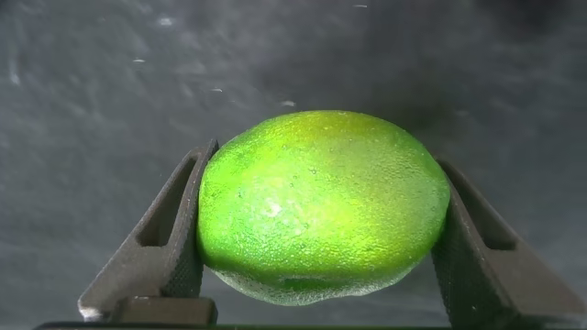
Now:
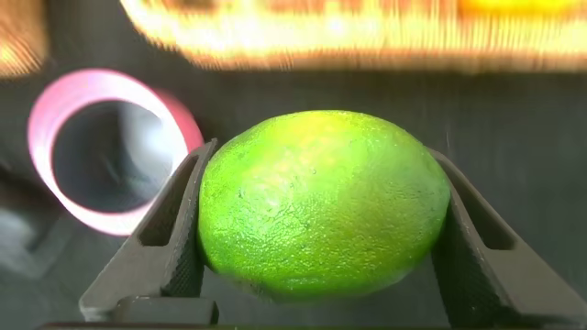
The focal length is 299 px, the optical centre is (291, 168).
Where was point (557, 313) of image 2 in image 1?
on the gripper
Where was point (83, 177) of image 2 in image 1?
out of view
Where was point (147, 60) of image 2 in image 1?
out of view
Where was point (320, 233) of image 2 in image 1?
moved
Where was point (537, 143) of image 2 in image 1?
out of view
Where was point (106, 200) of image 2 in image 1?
out of view
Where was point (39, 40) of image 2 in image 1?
out of view
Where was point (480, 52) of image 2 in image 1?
out of view
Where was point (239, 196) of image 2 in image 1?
moved
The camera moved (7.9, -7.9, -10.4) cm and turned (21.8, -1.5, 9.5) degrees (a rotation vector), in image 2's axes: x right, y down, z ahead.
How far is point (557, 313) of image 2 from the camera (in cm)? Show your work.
Same point in image 1: it moves with the camera, so can't triangulate
Estimated depth ≈ 6.4 cm
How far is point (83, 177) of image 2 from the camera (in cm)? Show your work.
Same point in image 1: out of view, so can't triangulate
Estimated depth ≈ 19.5 cm
